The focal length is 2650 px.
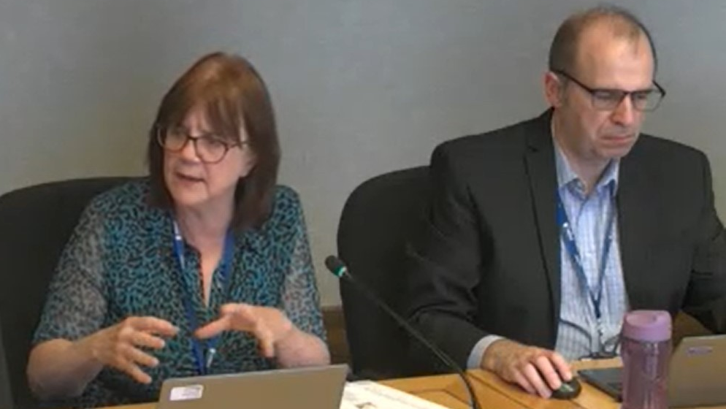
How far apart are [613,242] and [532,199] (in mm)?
197

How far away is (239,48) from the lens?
6.79 meters

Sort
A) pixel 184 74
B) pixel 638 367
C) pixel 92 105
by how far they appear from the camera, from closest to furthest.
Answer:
1. pixel 638 367
2. pixel 184 74
3. pixel 92 105

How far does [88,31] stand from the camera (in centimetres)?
659

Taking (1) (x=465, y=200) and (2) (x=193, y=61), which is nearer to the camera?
(1) (x=465, y=200)

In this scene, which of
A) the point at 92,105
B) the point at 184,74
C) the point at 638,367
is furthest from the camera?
the point at 92,105

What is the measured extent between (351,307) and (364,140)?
6.61 feet

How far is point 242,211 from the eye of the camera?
191 inches

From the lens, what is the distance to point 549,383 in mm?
4250

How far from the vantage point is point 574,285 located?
17.0 ft

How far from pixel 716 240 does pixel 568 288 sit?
426mm

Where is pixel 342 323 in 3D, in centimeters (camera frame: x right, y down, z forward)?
(-6, 32, 720)

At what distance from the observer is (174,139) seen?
4644mm

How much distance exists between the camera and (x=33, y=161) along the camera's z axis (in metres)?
6.67

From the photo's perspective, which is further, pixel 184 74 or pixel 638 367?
pixel 184 74

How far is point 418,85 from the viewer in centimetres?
706

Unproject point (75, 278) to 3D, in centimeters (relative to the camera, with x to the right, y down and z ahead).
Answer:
(-50, 13, 465)

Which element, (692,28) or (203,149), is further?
(692,28)

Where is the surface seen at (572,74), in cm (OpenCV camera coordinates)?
(41, -25, 515)

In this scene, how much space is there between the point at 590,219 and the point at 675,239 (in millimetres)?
207

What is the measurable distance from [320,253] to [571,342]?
1.98 m

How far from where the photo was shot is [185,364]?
15.3 feet

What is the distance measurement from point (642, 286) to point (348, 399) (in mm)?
1281
